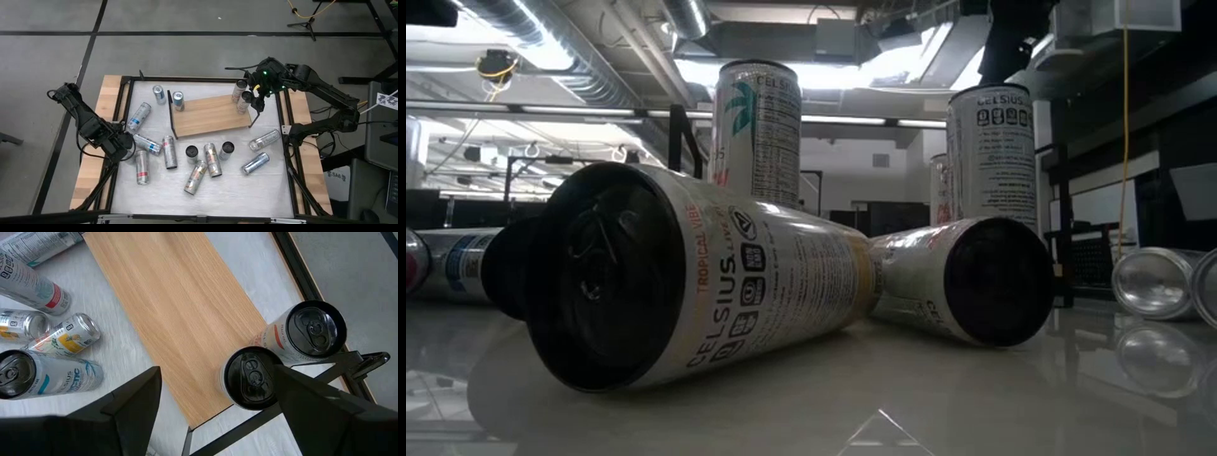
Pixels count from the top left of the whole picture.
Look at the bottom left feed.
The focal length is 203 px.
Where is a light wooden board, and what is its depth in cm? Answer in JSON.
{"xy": [180, 313], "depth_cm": 34.5}
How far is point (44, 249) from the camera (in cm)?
37.6
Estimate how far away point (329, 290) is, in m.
1.271
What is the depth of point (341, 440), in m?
0.063
